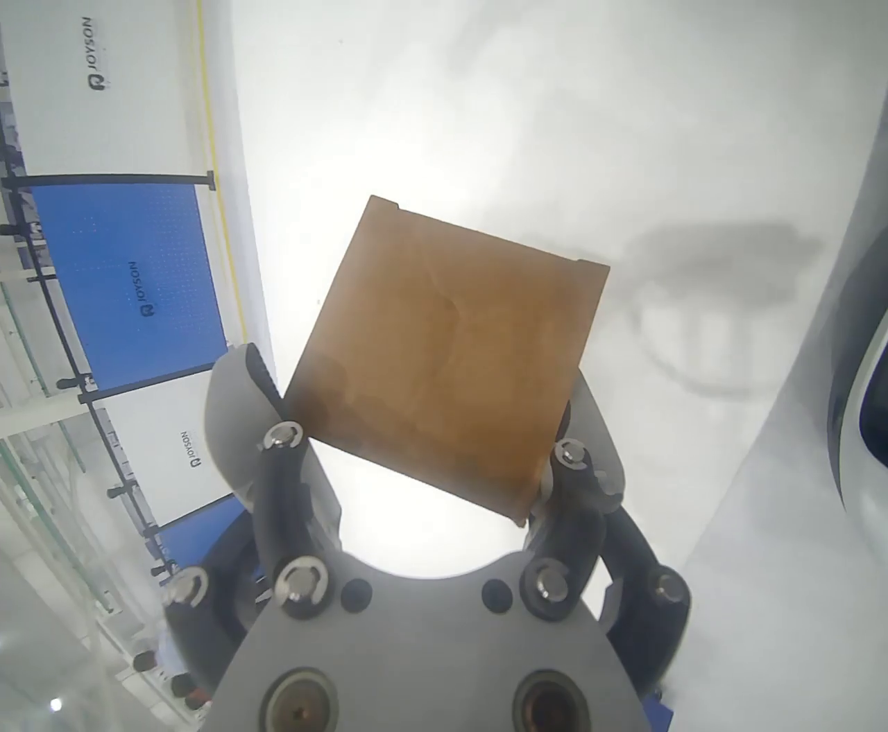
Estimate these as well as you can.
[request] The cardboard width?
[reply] 8.3cm
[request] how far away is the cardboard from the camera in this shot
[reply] 10.3cm
